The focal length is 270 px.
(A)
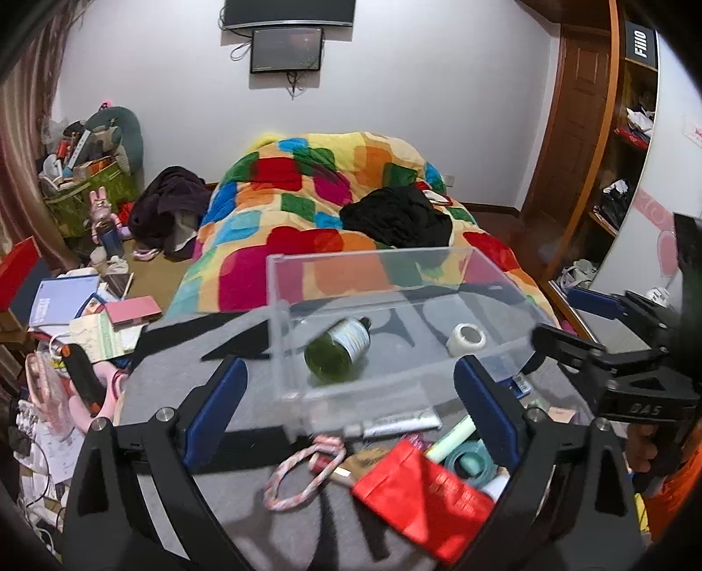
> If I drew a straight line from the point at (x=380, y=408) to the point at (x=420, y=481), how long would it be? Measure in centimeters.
6.5
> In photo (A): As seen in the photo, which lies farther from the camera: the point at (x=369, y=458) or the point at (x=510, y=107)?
point at (x=510, y=107)
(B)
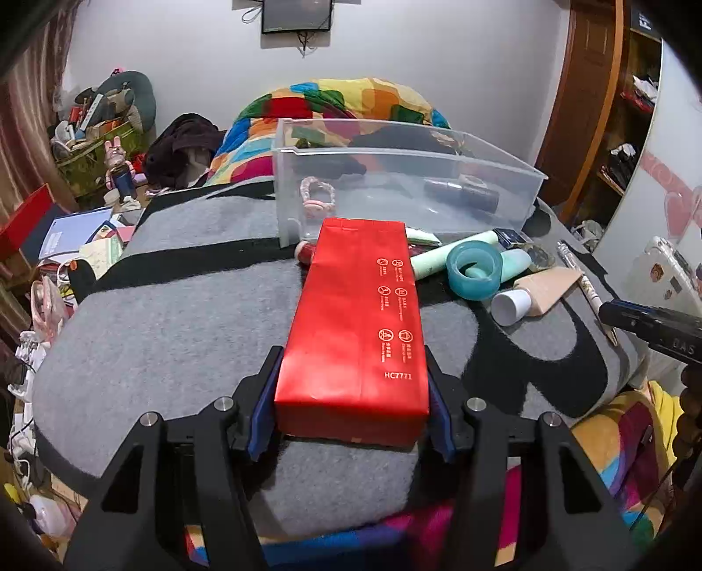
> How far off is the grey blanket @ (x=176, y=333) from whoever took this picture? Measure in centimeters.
13.1
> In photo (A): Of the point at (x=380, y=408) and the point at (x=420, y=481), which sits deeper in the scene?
point at (x=380, y=408)
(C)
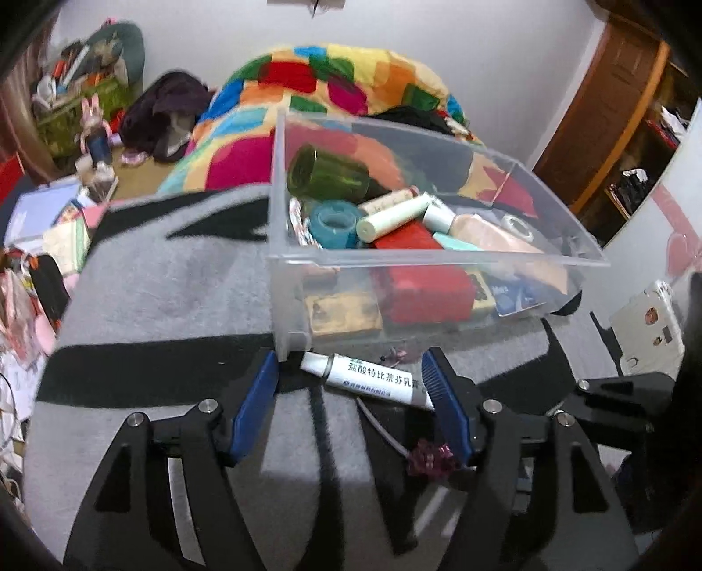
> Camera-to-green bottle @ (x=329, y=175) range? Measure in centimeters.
17.9
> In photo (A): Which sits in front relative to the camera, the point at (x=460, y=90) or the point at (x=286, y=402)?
point at (x=286, y=402)
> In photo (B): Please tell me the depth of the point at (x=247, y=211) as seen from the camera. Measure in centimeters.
23.5
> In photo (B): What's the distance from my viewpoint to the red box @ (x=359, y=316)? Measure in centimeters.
11.1
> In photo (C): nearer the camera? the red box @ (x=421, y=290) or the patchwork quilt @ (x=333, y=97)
red box
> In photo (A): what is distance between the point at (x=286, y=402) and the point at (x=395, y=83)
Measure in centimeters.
180.9
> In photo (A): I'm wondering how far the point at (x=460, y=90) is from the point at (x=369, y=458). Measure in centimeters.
206.2
